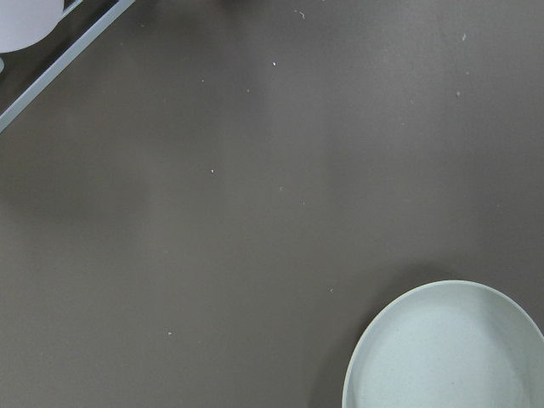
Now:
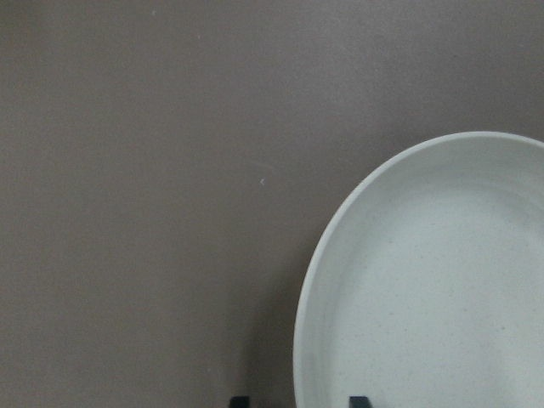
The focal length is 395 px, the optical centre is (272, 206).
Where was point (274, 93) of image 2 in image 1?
[339, 240]
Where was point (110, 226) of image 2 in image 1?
[249, 314]
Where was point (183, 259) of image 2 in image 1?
[284, 333]
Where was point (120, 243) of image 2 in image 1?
[254, 323]
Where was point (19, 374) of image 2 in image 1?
[206, 386]
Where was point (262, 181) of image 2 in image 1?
[328, 292]
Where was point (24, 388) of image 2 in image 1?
[208, 392]
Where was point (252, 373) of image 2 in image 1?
[314, 395]
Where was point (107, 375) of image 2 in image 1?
[245, 389]
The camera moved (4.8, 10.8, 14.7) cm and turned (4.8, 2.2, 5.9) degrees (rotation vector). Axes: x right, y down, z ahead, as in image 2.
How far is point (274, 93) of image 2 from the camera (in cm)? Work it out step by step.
Match in image 1: (339, 240)
Lens distortion: small
With the camera's turn undone = (339, 240) rotated by (-4.8, -2.2, -5.9) degrees = (329, 267)
Disparity in y = 267 - 93 = 174 px
Pixels from centre = 267 - 206 = 61 px
Depth = (focal length * move down - pixels from centre * move ahead) / disparity = (395 * 10.8 - 61 * 14.7) / 174 = (4266 - 896.7) / 174 = 3369.3 / 174 = 19.4 cm
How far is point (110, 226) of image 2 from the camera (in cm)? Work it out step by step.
Match in image 1: (249, 314)
Lens distortion: small
With the camera's turn undone = (249, 314) rotated by (-4.8, -2.2, -5.9) degrees = (246, 353)
Disparity in x = 246 - 110 = 136 px
Pixels from centre = 246 - 272 = -26 px
Depth = (focal length * move right - pixels from centre * move ahead) / disparity = (395 * 4.8 - (-26) * 14.7) / 136 = (1896 - (-382.2)) / 136 = 2278.2 / 136 = 16.8 cm
